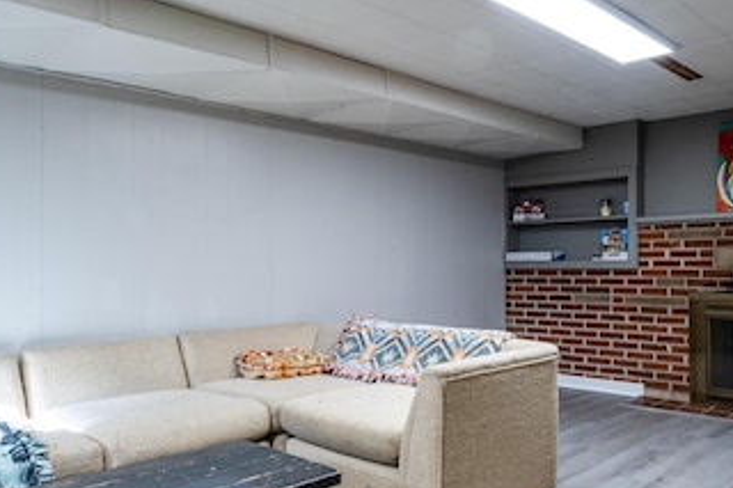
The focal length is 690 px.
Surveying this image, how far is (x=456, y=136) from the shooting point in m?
5.34

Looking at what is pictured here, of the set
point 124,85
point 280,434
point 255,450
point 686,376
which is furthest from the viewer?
point 686,376

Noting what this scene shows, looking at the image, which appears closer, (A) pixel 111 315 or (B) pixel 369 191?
(A) pixel 111 315

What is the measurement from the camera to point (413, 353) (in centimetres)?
386

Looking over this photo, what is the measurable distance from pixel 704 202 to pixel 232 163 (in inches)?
142

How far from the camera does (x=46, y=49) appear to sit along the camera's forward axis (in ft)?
10.7

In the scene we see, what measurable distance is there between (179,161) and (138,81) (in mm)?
549

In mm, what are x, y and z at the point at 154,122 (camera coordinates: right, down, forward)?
(-1210, -685, 4130)

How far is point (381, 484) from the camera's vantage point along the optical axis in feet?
9.05

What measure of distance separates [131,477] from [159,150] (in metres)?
2.36

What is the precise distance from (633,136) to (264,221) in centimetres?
315

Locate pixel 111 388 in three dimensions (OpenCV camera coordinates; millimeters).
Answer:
(-1302, 751, 3564)

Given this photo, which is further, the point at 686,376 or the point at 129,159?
the point at 686,376

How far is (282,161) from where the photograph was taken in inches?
187

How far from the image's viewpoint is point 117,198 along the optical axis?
3.94 m

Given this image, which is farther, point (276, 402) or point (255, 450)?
point (276, 402)

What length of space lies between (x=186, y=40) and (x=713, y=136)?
407 centimetres

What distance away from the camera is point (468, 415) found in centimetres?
261

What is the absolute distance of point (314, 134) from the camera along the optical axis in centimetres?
495

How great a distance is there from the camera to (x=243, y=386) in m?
3.75

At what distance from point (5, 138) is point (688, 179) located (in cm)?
474

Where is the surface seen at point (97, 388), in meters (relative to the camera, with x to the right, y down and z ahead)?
(-1.35, 0.74, 3.51)

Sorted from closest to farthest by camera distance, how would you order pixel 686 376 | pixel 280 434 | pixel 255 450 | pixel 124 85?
pixel 255 450, pixel 280 434, pixel 124 85, pixel 686 376
